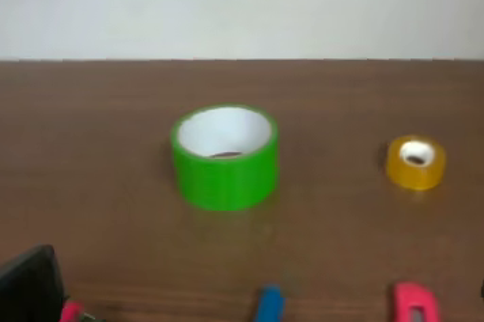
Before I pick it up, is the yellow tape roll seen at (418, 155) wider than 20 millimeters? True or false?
True
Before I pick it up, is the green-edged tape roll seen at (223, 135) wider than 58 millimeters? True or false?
True
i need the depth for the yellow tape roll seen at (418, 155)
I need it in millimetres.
412 millimeters
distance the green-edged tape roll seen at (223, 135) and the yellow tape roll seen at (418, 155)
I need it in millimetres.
183 millimeters
